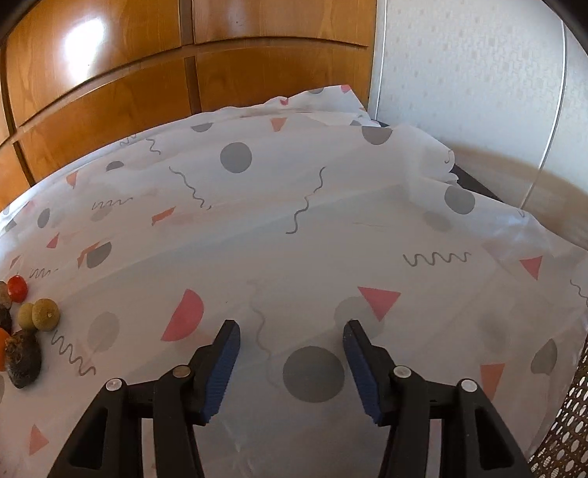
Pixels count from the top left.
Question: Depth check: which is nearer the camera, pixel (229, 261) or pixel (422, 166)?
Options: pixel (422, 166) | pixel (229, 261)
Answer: pixel (229, 261)

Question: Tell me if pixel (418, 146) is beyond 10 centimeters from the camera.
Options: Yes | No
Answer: Yes

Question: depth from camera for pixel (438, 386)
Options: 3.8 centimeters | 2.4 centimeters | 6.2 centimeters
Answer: 6.2 centimeters

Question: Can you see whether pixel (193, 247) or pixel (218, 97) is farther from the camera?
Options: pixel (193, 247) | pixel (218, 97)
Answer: pixel (218, 97)

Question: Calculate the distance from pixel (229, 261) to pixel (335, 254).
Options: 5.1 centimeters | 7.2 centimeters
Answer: 7.2 centimeters

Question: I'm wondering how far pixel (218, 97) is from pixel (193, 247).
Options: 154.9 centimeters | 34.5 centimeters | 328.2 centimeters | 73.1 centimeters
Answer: 34.5 centimeters

